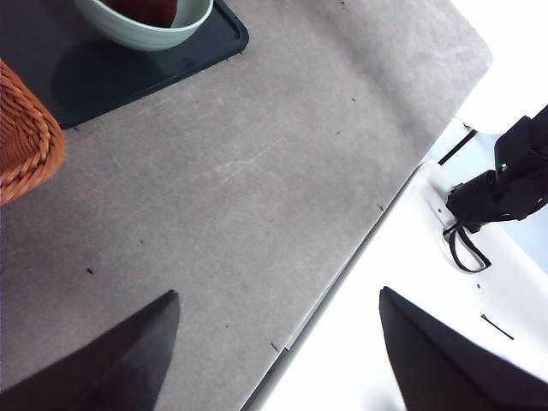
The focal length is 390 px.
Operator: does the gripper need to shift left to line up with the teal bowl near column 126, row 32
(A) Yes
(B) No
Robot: A
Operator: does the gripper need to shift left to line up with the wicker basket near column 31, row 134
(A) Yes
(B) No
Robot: A
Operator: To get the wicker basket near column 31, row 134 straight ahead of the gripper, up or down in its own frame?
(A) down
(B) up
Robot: B
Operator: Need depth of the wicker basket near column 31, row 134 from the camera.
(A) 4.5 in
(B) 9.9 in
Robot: B
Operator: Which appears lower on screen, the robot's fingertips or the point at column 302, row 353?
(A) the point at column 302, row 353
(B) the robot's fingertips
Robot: A
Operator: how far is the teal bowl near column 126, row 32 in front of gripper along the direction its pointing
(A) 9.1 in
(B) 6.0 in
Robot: A
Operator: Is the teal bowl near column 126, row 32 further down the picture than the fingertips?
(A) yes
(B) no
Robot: B
